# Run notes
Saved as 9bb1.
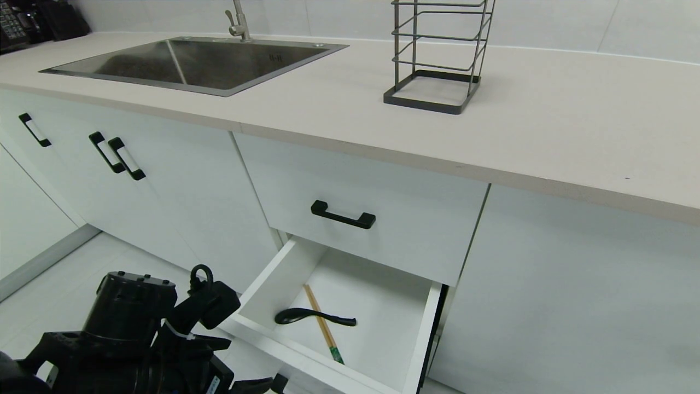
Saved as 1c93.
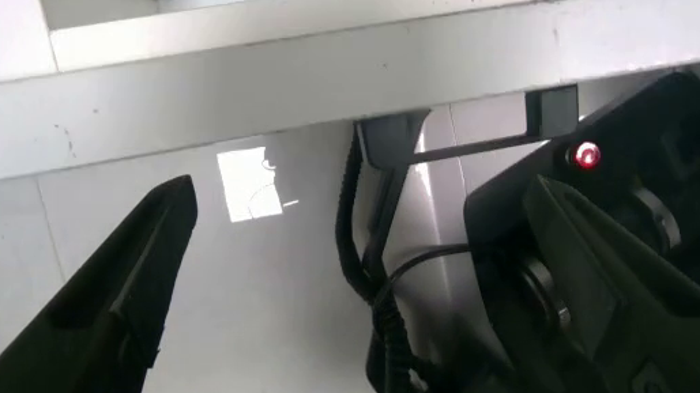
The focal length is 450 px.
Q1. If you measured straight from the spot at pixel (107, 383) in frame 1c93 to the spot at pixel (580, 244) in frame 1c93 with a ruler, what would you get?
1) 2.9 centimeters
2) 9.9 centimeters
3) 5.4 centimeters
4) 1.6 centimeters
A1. 2

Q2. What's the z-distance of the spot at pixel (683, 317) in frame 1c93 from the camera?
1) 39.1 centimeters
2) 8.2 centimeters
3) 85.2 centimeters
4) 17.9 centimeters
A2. 2

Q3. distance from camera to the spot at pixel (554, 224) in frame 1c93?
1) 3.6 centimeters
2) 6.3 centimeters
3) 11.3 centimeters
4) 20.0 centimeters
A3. 3

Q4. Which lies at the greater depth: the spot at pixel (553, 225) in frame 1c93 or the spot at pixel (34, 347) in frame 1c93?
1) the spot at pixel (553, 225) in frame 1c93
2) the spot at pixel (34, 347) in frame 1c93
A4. 1

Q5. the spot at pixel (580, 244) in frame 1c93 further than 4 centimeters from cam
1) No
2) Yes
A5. 2

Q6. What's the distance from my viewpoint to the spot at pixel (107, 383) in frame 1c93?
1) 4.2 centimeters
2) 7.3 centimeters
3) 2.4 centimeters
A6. 2

